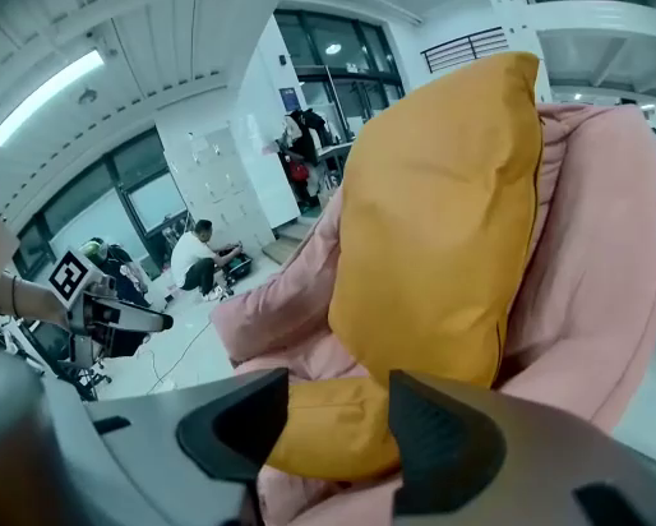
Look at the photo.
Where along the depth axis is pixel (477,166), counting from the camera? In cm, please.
Roughly 14.4 centimeters.
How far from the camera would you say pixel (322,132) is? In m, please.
Pixel (322,132) sits about 2.896 meters away.
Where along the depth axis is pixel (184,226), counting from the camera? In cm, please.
Around 274.2 centimeters.
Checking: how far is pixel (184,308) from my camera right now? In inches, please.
About 85.1 inches from the camera.
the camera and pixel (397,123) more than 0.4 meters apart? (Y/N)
N
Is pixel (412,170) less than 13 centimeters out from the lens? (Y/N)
N
